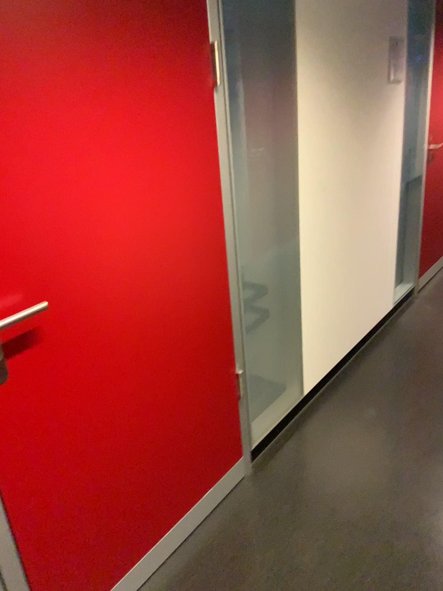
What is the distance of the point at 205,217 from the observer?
1.62 metres

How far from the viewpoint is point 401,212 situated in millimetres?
3414

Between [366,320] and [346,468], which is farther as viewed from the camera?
[366,320]

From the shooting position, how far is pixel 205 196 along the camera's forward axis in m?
1.60

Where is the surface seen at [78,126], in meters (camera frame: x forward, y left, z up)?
(1.17, 0.34, 0.39)

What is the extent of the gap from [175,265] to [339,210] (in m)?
1.23

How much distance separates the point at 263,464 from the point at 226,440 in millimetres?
291

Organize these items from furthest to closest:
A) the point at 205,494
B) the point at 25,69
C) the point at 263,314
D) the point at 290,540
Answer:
the point at 263,314, the point at 205,494, the point at 290,540, the point at 25,69

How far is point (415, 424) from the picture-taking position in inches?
90.3

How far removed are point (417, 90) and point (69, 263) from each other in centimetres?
290

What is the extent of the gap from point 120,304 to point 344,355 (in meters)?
1.81

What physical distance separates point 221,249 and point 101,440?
0.74 metres

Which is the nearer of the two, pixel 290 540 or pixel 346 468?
pixel 290 540

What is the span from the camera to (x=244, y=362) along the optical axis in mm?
1960

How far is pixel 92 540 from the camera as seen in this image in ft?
4.65

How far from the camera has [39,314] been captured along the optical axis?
1157 mm

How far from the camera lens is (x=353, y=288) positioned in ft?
9.04

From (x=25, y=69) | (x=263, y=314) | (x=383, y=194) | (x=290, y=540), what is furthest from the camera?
(x=383, y=194)

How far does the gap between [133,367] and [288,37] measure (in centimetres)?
146

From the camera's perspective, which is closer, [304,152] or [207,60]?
[207,60]

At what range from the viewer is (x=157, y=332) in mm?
1500

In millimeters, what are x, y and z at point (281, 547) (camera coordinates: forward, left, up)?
(1720, -214, -906)

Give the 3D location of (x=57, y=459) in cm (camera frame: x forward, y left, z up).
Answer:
(127, 42, -44)
